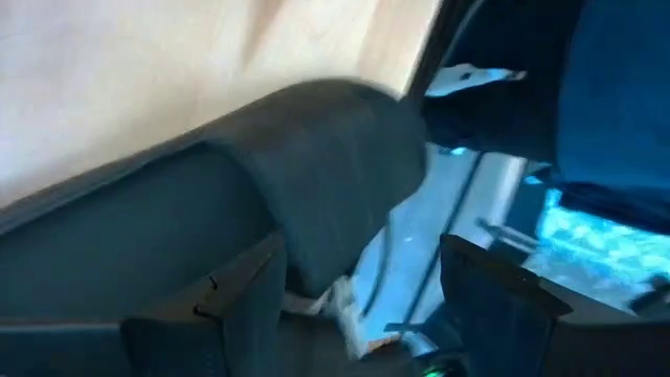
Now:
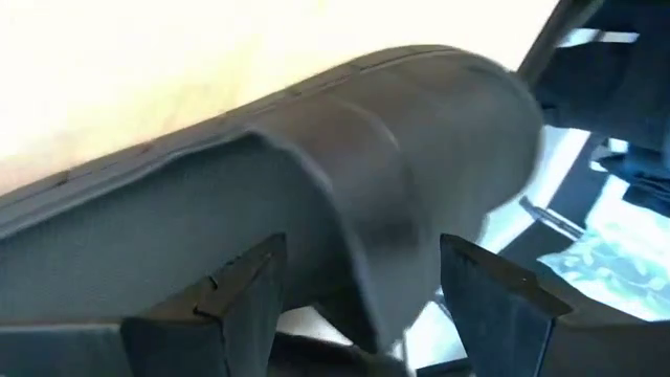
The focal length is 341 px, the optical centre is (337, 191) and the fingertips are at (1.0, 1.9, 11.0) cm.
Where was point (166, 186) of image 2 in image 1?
[140, 189]
